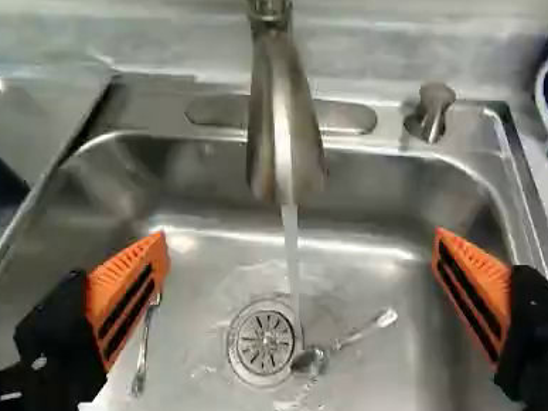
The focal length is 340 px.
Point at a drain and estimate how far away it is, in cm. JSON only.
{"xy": [264, 338], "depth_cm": 50.1}
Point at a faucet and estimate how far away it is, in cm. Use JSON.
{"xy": [286, 166], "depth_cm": 19.4}
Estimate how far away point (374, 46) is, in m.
0.458
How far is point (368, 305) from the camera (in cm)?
51.7
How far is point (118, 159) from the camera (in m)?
0.487
